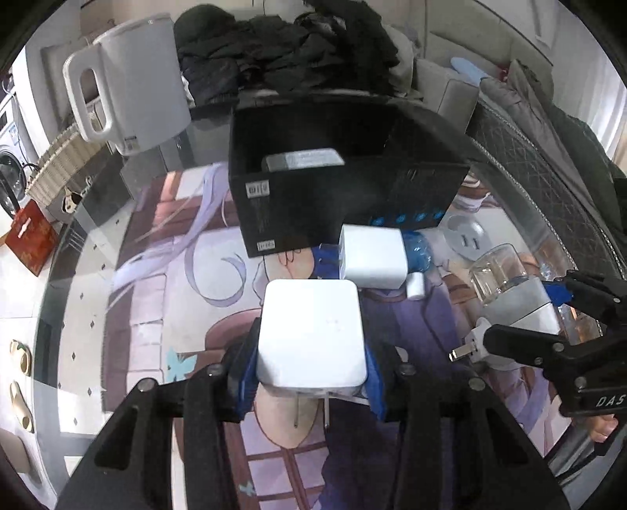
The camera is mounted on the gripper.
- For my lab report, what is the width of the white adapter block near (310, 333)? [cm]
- About 4.5 cm, judging by the image.
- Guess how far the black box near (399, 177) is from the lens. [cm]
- Roughly 14.4 cm from the viewpoint.
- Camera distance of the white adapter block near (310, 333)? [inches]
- It's roughly 4.0 in from the lens.
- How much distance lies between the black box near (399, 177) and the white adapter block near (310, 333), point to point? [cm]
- Roughly 11.2 cm in a straight line.
